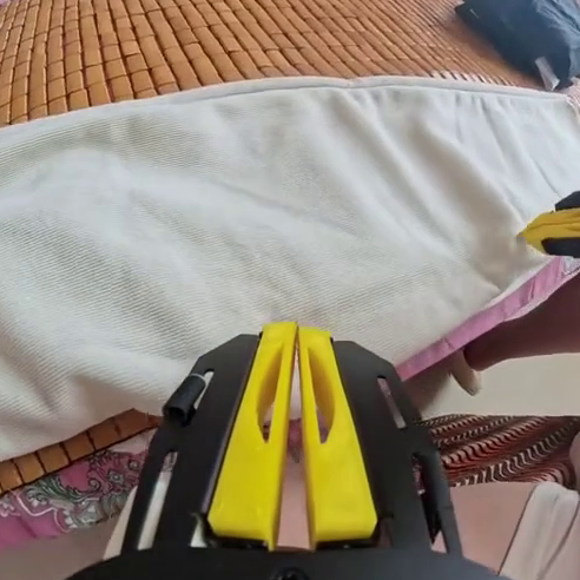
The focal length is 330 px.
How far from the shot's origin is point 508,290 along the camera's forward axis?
12.26 inches

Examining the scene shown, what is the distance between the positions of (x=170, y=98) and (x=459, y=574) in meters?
0.348

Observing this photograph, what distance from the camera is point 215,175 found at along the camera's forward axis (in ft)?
0.801

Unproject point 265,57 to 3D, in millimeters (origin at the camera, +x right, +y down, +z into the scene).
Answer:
(-31, -281, 348)

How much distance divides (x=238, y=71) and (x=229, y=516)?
40.1 cm

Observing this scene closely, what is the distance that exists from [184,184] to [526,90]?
24.34 inches

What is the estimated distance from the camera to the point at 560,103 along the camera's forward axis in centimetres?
48.9

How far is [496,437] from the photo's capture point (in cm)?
41.6

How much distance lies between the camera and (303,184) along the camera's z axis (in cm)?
27.5

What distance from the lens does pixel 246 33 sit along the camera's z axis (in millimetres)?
362

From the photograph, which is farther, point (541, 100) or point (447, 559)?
point (541, 100)

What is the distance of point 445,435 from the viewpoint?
0.509 metres

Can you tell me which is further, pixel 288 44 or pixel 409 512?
pixel 288 44

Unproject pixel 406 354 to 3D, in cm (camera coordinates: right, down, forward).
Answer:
(9.5, 5.1, 25.7)

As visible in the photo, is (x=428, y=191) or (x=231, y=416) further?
(x=428, y=191)

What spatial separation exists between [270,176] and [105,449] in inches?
9.48

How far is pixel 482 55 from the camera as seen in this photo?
0.476 meters
